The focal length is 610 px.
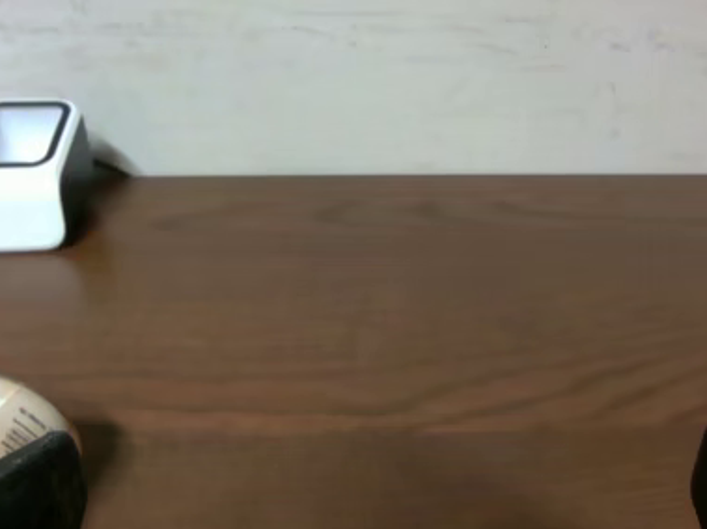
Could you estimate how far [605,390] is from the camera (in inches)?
13.30

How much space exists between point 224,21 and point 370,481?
0.41 metres

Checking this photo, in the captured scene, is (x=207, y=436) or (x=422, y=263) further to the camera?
(x=422, y=263)

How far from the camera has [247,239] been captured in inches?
19.47

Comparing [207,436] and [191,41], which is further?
[191,41]

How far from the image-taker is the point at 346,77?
55.1cm

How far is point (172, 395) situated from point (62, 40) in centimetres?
36.6

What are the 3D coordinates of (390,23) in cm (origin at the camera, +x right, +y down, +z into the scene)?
(3.3, -21.1, 52.7)

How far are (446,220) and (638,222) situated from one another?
169 millimetres

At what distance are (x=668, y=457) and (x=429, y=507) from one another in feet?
0.41

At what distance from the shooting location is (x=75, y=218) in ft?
1.64

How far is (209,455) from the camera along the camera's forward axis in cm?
30.3

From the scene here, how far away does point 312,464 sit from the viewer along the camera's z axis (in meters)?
0.30

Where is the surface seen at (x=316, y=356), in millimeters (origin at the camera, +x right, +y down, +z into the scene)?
(-22, 56, 368)

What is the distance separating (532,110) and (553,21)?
0.265ft

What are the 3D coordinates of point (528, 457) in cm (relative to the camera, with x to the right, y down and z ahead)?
(8.8, 9.7, 29.8)

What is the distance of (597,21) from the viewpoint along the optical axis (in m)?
0.53

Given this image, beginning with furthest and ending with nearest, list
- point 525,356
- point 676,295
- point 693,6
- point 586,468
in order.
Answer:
point 693,6, point 676,295, point 525,356, point 586,468

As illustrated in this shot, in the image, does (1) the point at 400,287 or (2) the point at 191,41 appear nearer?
(1) the point at 400,287

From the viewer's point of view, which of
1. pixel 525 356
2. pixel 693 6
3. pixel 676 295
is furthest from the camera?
pixel 693 6

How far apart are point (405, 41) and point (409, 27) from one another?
1.3 cm

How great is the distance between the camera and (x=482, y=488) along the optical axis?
282 millimetres

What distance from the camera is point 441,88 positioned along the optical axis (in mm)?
556
